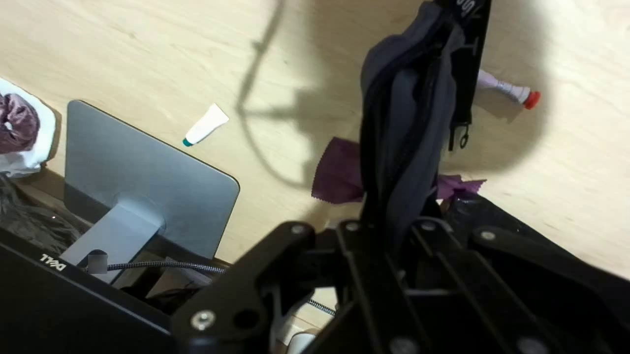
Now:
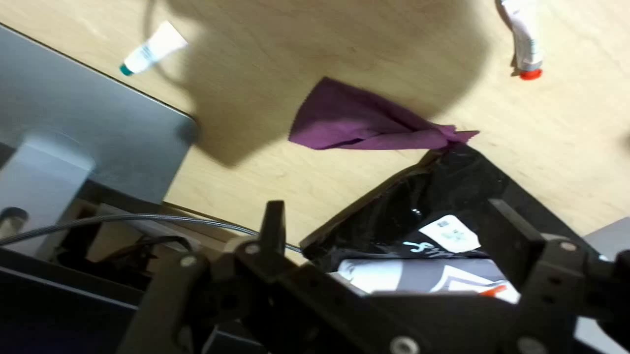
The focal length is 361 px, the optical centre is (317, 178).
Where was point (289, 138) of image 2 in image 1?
[312, 194]
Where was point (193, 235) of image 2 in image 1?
hidden
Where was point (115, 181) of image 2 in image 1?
[178, 237]
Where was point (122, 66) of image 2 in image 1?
[184, 139]
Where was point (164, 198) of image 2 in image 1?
[215, 254]
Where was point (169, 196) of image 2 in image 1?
[219, 252]
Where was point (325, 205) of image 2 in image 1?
hidden
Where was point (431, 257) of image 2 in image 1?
hidden
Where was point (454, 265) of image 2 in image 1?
hidden
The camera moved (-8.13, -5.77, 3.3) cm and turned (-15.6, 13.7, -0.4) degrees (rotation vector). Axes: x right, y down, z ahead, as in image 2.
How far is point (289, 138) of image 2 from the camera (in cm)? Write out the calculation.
In image 1: (312, 194)
Lens distortion: small
With the camera's turn undone = (312, 194) rotated by (15.6, -13.7, 0.4) degrees = (222, 92)
Disparity in x = 222 - 289 = -67 px
Pixels from centre = 222 - 317 = -95 px
Depth = (focal length * move right - pixels from centre * move ahead) / disparity = (361 * (-8.13) - (-95) * 3.3) / (-67) = (-2934.93 - (-313.5)) / (-67) = -2621.43 / (-67) = 39.1 cm
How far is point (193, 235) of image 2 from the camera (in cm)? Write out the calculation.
In image 1: hidden, so can't triangulate
Depth ≈ 51.4 cm
